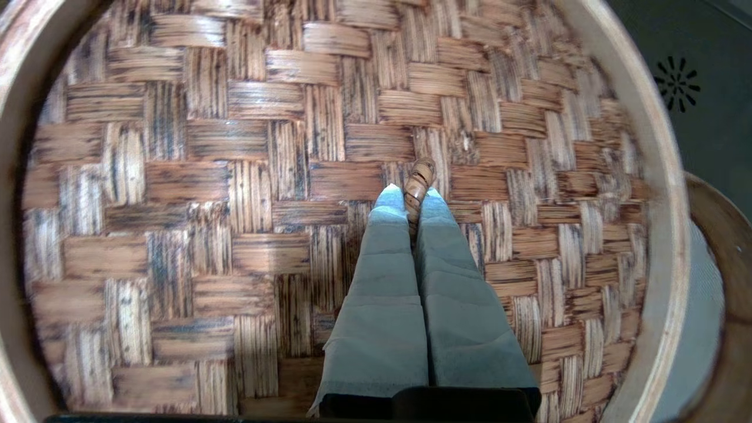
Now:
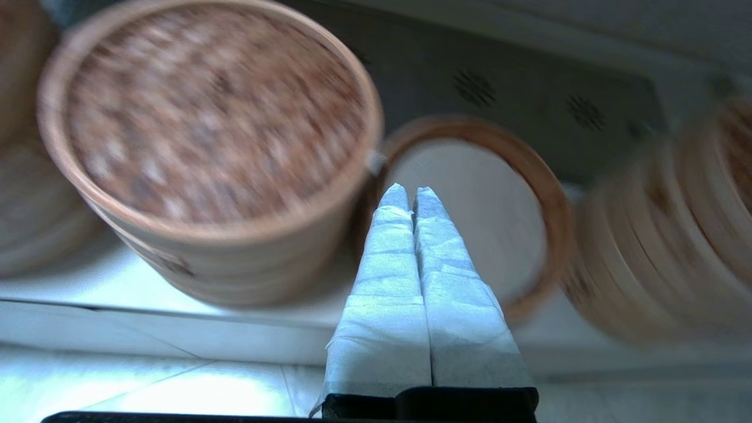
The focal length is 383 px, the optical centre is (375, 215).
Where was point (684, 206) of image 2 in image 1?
out of view
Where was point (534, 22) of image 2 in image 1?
out of view
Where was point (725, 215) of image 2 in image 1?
out of view
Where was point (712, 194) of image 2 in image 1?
out of view
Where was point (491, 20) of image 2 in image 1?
out of view
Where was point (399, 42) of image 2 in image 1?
out of view
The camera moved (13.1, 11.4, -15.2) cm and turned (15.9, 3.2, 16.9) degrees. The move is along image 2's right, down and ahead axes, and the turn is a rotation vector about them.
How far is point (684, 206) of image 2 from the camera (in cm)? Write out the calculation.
Match in image 1: out of view, so can't triangulate
Depth by eye ≈ 41.6 cm
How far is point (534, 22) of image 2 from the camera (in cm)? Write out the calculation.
Match in image 1: out of view, so can't triangulate
Depth by eye ≈ 80.9 cm
